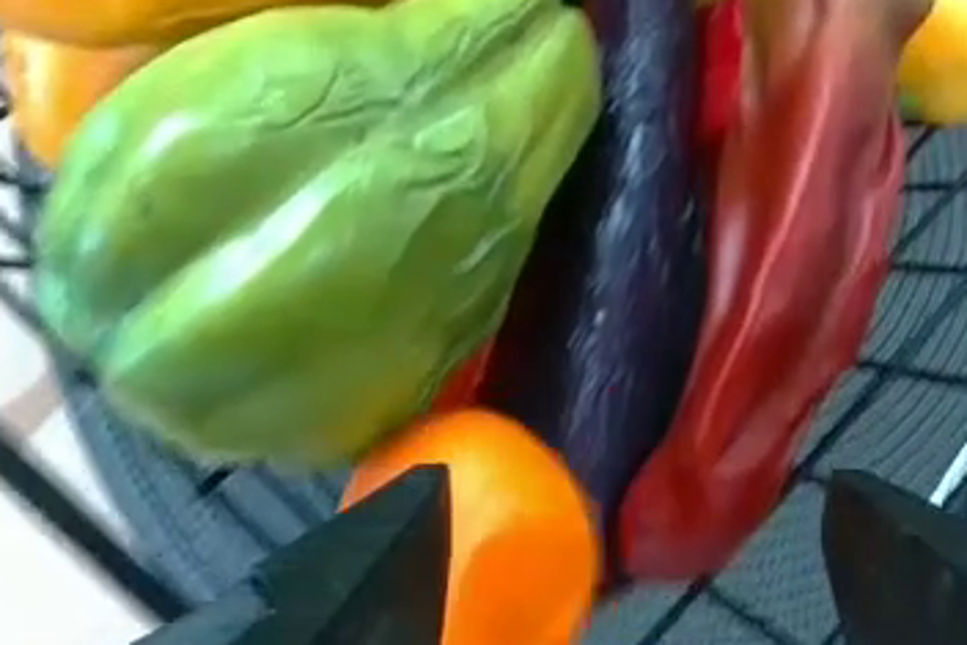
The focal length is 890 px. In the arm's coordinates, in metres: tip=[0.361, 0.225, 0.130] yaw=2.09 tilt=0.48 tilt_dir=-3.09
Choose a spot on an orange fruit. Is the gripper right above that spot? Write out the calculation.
Orange fruit: at (495, 539)
Going straight down, the gripper lands at: (591, 492)
Error right in the picture ≈ -0.017 m
Error up in the picture ≈ -0.005 m
Picture right, in the arm's axes = (cos(yaw), sin(yaw)) = (cos(2.09), sin(2.09)) = (-0.496, 0.868)
Picture up, in the arm's axes = (-sin(yaw), cos(yaw)) = (-0.868, -0.496)
Move = error right * picture right + error up * picture up = -0.017 * (-0.496, 0.868) + (-0.005) * (-0.868, -0.496) = (0.013, -0.012) m
New position = tip + move = (0.361, 0.225) + (0.013, -0.012) = (0.374, 0.213) m
Length of the move = sqrt(0.013^2 + (-0.012)^2) = 0.018 m
Lined up (within 0.02 m)? 0.018 < 0.02, so yes
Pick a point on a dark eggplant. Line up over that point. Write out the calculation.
Dark eggplant: at (624, 267)
Going straight down, the gripper lands at: (591, 492)
Error right in the picture ≈ 0.011 m
Error up in the picture ≈ 0.041 m
Picture right, in the arm's axes = (cos(yaw), sin(yaw)) = (cos(2.09), sin(2.09)) = (-0.496, 0.868)
Picture up, in the arm's axes = (-sin(yaw), cos(yaw)) = (-0.868, -0.496)
Move = error right * picture right + error up * picture up = 0.011 * (-0.496, 0.868) + 0.041 * (-0.868, -0.496) = (-0.041, -0.011) m
New position = tip + move = (0.361, 0.225) + (-0.041, -0.011) = (0.320, 0.214) m
Length of the move = sqrt((-0.041)^2 + (-0.011)^2) = 0.042 m
Lined up to begin with (within 0.02 m)? 0.042 >= 0.02, so no
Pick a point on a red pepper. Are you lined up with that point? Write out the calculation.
Red pepper: at (773, 240)
Going straight down, the gripper lands at: (591, 492)
Error right in the picture ≈ 0.028 m
Error up in the picture ≈ 0.041 m
Picture right, in the arm's axes = (cos(yaw), sin(yaw)) = (cos(2.09), sin(2.09)) = (-0.496, 0.868)
Picture up, in the arm's axes = (-sin(yaw), cos(yaw)) = (-0.868, -0.496)
Move = error right * picture right + error up * picture up = 0.028 * (-0.496, 0.868) + 0.041 * (-0.868, -0.496) = (-0.049, 0.004) m
New position = tip + move = (0.361, 0.225) + (-0.049, 0.004) = (0.312, 0.229) m
Length of the move = sqrt((-0.049)^2 + 0.004^2) = 0.049 m
Lined up (within 0.02 m)? 0.049 >= 0.02, so no
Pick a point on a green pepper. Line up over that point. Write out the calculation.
Green pepper: at (309, 212)
Going straight down, the gripper lands at: (591, 492)
Error right in the picture ≈ -0.043 m
Error up in the picture ≈ 0.038 m
Picture right, in the arm's axes = (cos(yaw), sin(yaw)) = (cos(2.09), sin(2.09)) = (-0.496, 0.868)
Picture up, in the arm's axes = (-sin(yaw), cos(yaw)) = (-0.868, -0.496)
Move = error right * picture right + error up * picture up = -0.043 * (-0.496, 0.868) + 0.038 * (-0.868, -0.496) = (-0.012, -0.056) m
New position = tip + move = (0.361, 0.225) + (-0.012, -0.056) = (0.349, 0.169) m
Length of the move = sqrt((-0.012)^2 + (-0.056)^2) = 0.057 m
Lined up to begin with (within 0.02 m)? 0.057 >= 0.02, so no
